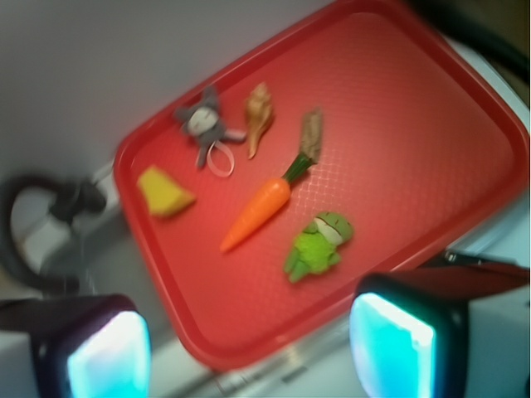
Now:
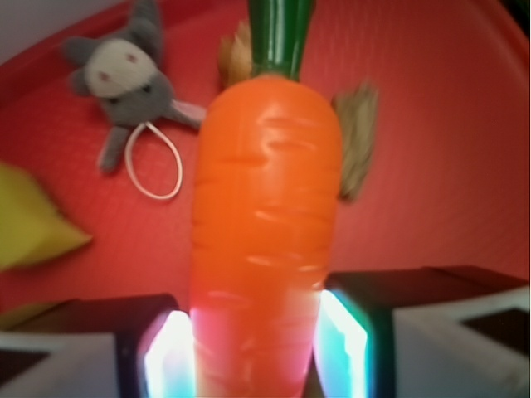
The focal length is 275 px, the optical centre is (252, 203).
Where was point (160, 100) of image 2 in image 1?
[220, 131]
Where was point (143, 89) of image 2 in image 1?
[213, 127]
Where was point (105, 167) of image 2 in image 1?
[199, 165]
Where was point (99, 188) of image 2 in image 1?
[197, 176]
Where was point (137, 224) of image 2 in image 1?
[215, 189]
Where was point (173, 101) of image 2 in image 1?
[226, 131]
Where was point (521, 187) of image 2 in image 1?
[422, 143]
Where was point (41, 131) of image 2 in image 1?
[165, 153]
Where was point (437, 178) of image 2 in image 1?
[364, 146]
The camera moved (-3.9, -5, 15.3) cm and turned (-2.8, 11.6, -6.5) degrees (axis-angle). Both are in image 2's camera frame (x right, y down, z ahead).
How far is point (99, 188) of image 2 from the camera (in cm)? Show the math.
Match in image 1: (197, 176)
Lens distortion: small
Without the rotation = (197, 176) rotated by (2.8, -11.6, 6.5) degrees = (140, 150)
Disparity in x = 140 − 99 = 41 px
Pixels from centre = 140 − 252 = -112 px
Depth = (focal length × move right − pixels from centre × move ahead) ÷ disparity = (275 × (-3.9) − (-112) × 15.3) ÷ 41 = (-1072.5 − (-1713.6)) ÷ 41 = 641.1 ÷ 41 = 15.6 cm
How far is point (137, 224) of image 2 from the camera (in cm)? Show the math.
Match in image 1: (215, 189)
Lens distortion: small
Without the rotation = (215, 189) rotated by (2.8, -11.6, 6.5) degrees = (158, 167)
Disparity in y = 167 − 224 = -57 px
Pixels from centre = 167 − 203 = -36 px
Depth = (focal length × move down − pixels from centre × move ahead) ÷ disparity = (275 × (-5) − (-36) × 15.3) ÷ (-57) = (-1375 − (-550.8)) ÷ (-57) = -824.2 ÷ (-57) = 14.5 cm
